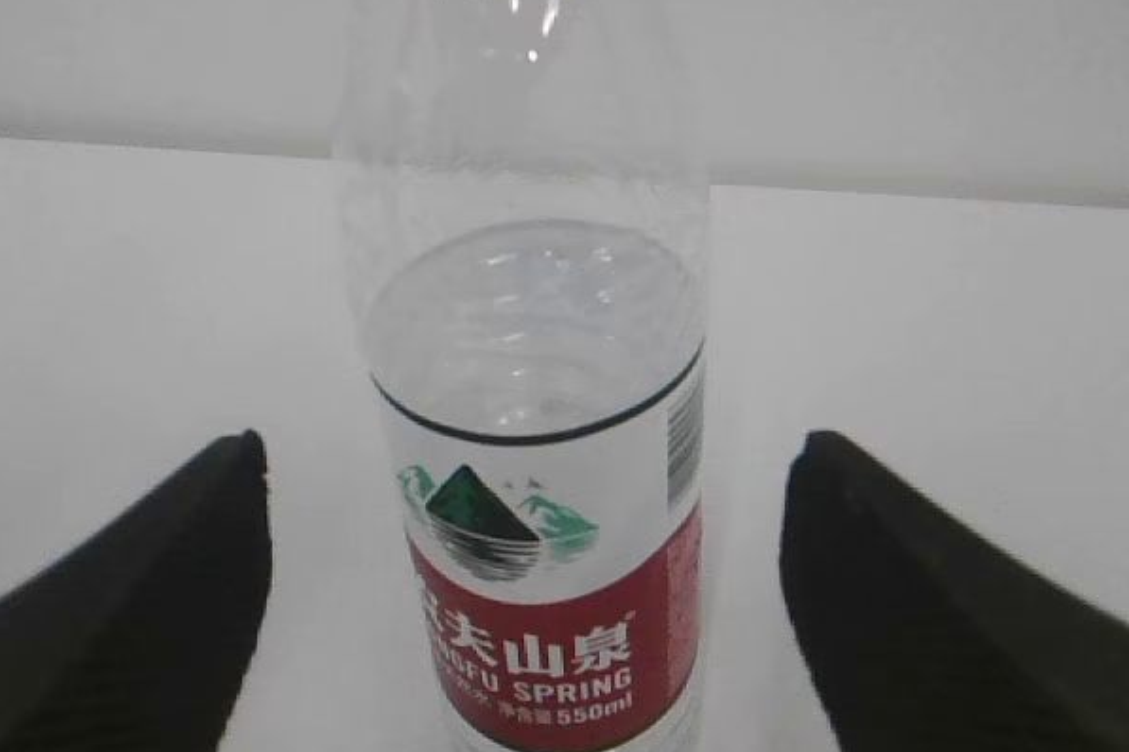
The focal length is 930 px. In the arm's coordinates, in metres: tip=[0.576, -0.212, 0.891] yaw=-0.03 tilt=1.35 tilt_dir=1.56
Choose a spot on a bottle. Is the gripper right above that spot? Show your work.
Bottle: pixel (534, 420)
Spot straight below the gripper: below the image
Error right in the image ~ 0.002 m
Error up in the image ~ 0.020 m
Image right, in the arm's axes = (cos(yaw), sin(yaw)) = (cos(-0.03), sin(-0.03)) = (1.000, -0.030)
Image up, in the arm's axes = (-sin(yaw), cos(yaw)) = (0.030, 1.000)
Move = error right * image right + error up * image up = 0.002 * (1.000, -0.030) + 0.020 * (0.030, 1.000) = (0.003, 0.020) m
New position = tip + move = (0.576, -0.212) + (0.003, 0.020) = (0.579, -0.192) m
Length of the move = sqrt(0.003**2 + 0.020**2) = 0.02022 m
Lined up (within 0.02 m)? 0.02022 >= 0.02, so no
